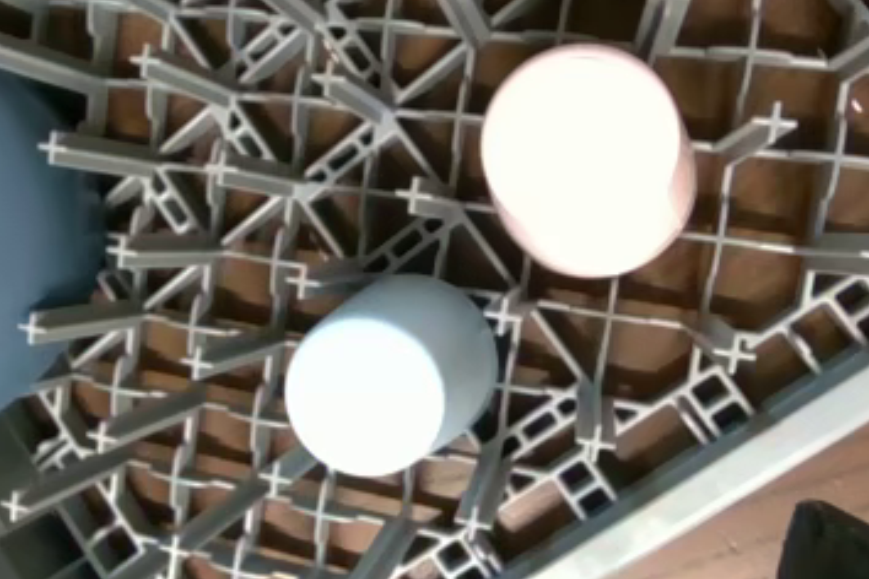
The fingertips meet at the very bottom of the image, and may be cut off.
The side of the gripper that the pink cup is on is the right.
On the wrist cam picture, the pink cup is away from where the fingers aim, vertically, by 0.4in up.
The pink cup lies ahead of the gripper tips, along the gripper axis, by 6.0in.
